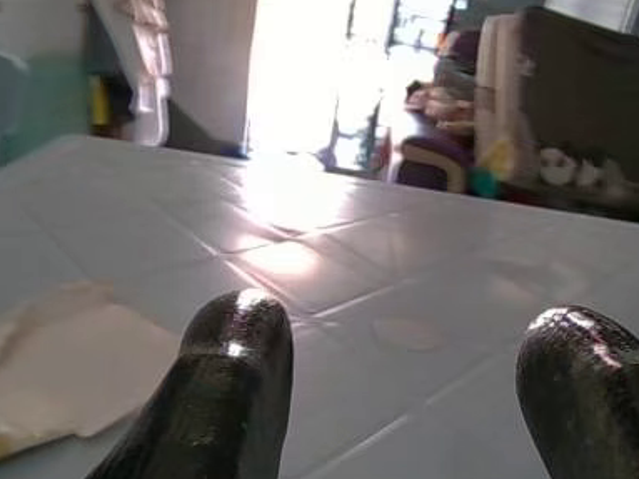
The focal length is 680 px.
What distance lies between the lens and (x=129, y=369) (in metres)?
0.380

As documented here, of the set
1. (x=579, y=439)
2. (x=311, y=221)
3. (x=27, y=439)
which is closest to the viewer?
(x=579, y=439)

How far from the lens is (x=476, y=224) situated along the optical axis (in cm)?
77.7

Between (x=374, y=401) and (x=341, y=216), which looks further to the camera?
(x=341, y=216)

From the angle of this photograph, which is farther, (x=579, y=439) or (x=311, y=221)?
(x=311, y=221)

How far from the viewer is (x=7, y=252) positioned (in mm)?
514

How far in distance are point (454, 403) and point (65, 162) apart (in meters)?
0.554

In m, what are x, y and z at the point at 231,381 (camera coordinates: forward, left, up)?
(0.072, 0.009, -0.015)

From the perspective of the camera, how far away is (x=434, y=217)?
0.764 meters

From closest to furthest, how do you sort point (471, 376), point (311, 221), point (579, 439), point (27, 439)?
point (579, 439) → point (27, 439) → point (471, 376) → point (311, 221)

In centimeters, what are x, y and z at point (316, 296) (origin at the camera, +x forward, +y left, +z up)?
(51.4, 0.2, -4.3)

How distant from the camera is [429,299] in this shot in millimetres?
535

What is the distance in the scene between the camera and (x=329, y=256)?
58.9 centimetres

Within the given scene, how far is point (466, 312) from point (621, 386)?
1.498 feet

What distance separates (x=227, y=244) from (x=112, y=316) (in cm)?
16.5

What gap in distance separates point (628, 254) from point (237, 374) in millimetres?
789

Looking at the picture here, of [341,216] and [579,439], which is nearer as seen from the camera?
[579,439]

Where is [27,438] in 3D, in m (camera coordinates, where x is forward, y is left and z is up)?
(0.316, 0.134, -0.091)

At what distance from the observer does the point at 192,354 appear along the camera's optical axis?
0.080m

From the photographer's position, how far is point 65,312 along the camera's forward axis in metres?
0.432

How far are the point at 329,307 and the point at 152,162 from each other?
40.1 cm

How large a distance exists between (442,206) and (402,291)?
0.301 meters

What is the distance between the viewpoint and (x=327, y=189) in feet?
2.626
